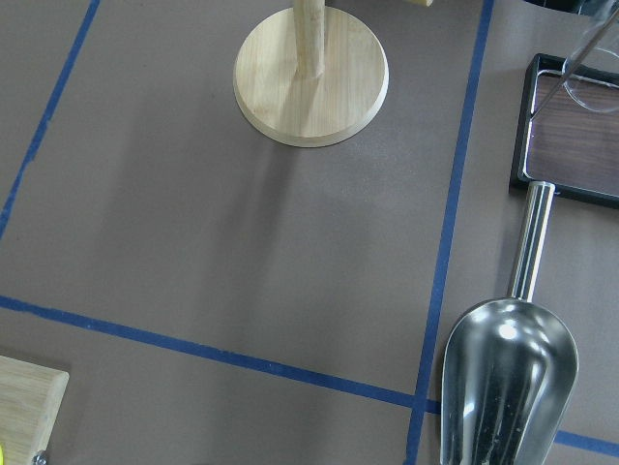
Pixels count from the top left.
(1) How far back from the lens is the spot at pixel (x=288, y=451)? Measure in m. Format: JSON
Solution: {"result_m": 0.359}
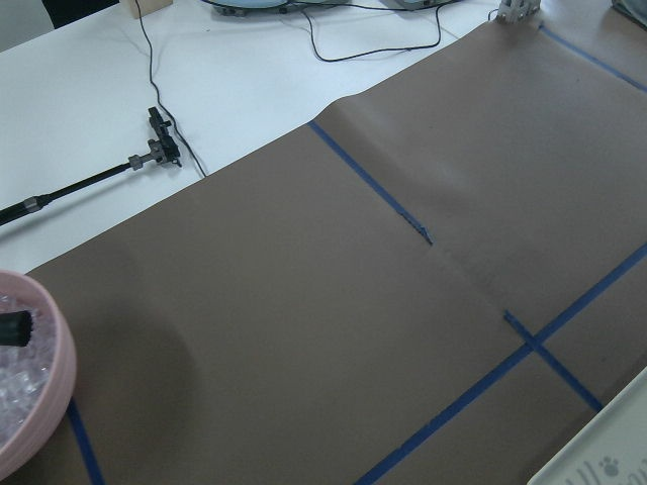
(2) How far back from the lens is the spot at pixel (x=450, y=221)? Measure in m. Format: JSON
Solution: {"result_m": 0.542}
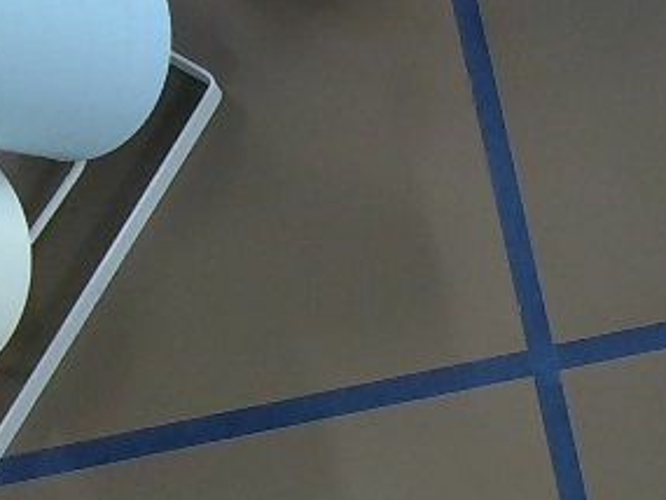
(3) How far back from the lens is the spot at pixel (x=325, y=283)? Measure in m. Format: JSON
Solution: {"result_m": 0.410}
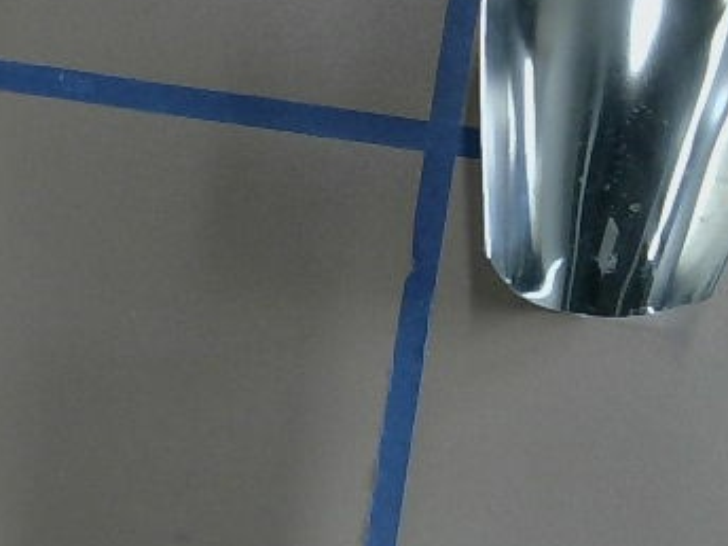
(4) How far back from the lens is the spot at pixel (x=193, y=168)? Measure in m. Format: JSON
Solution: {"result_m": 0.315}
